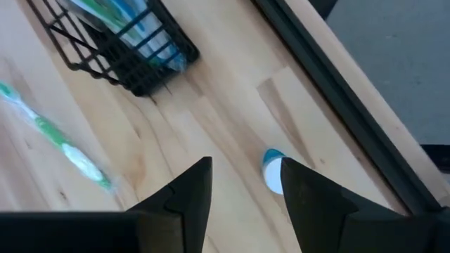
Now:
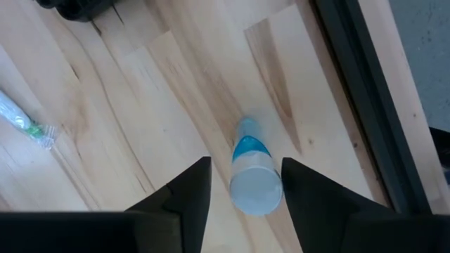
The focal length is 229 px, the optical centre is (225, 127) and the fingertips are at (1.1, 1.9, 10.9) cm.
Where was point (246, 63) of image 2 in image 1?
[261, 109]
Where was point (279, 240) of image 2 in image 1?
out of view
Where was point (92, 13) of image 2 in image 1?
[150, 92]
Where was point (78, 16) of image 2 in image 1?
[144, 93]
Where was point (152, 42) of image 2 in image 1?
[192, 105]
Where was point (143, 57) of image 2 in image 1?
[186, 116]
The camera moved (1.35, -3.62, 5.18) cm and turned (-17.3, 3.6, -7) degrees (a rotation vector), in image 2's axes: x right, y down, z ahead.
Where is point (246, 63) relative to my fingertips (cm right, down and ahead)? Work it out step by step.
Match in image 1: (261, 109)
Lens distortion: small
With the camera's turn undone = (261, 109) rotated by (17.3, -3.6, 7) degrees = (255, 40)
Parallax in y = 40 - 63 = -23 px
Pixels from centre = 40 - 127 = -87 px
Depth = (focal length * move down - pixels from centre * move ahead) / parallax = (229 * (-3.62) - (-87) * 5.18) / (-23) = (-828.98 - (-450.66)) / (-23) = -378.32 / (-23) = 16.4 cm
Right of the camera = (x - centre x) * depth / focal length = (246 - 225) * 16.4 / 229 = 1.5 cm
Down from the camera = (y - centre y) * depth / focal length = (63 - 127) * 16.4 / 229 = -4.6 cm
From the fingertips = (right, down, depth) - fingertips = (1.5, -4.6, 16.4) - (1.1, 1.9, 10.9) = (0.4, -6.5, 5.5) cm
Is that point where the fingertips would close? no
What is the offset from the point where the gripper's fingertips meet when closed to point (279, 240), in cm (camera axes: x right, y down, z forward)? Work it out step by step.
Match in image 1: out of view, so can't triangulate
Depth ~ 20.4 cm
Right of the camera ~ 4.9 cm
Down from the camera ~ 10.2 cm
From the fingertips = (right, down, depth) - fingertips = (4.9, 10.2, 20.4) - (1.1, 1.9, 10.9) = (3.8, 8.3, 9.5) cm
Is that point where the fingertips would close? no
